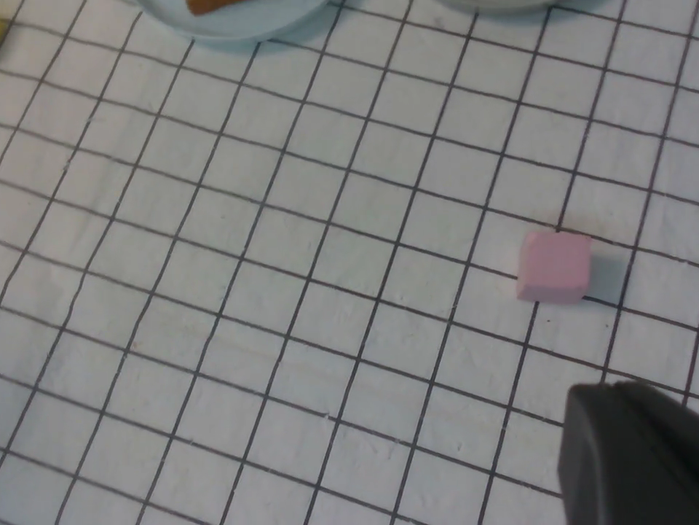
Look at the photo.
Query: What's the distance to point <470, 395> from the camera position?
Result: 402 mm
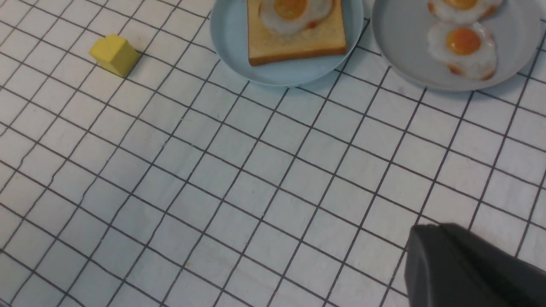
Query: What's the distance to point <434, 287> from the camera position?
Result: 86 mm
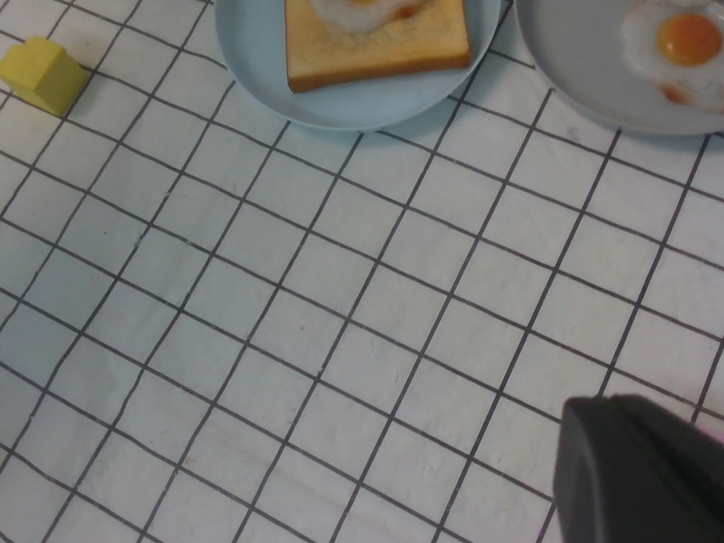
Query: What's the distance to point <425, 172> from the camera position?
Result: 432 mm
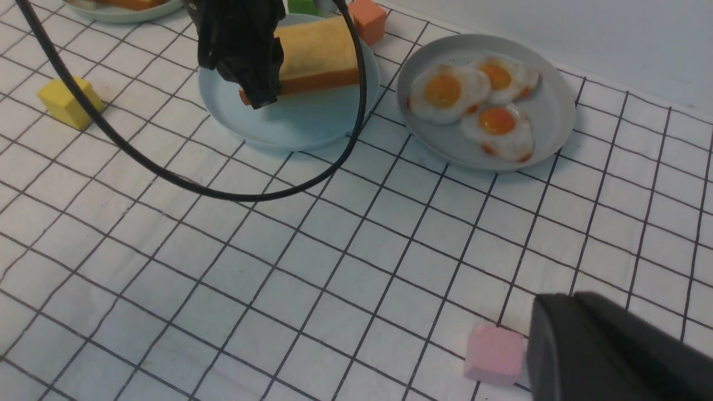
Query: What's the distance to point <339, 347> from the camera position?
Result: 406 mm
